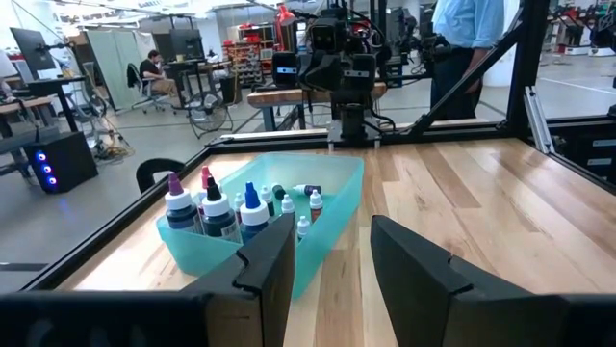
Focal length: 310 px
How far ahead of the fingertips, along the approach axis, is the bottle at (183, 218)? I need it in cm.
21.7
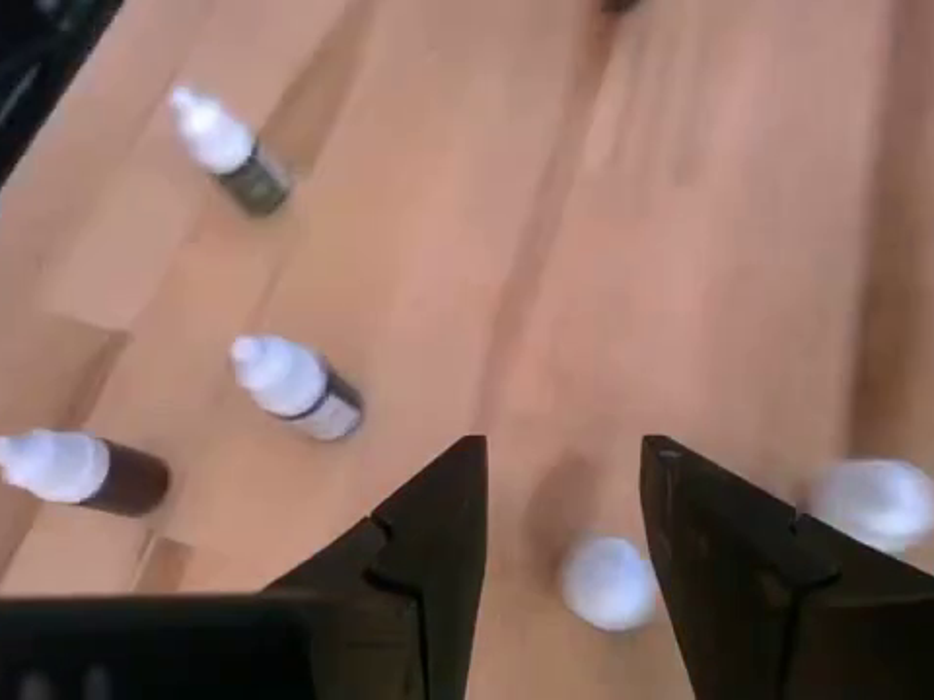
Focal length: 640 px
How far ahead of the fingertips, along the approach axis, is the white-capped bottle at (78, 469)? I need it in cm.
4.3
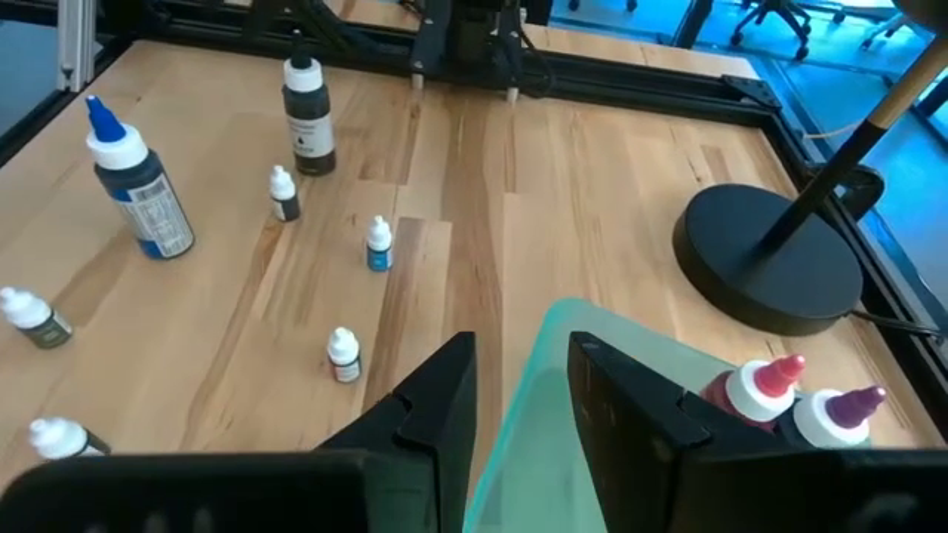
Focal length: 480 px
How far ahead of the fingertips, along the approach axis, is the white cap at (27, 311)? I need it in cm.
15.0
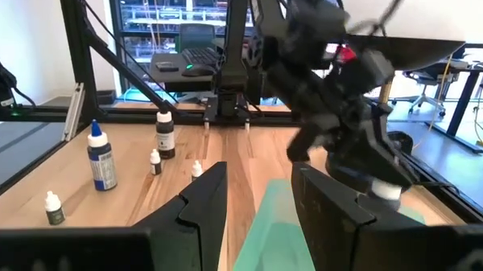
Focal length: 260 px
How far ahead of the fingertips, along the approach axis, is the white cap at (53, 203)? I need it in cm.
19.7
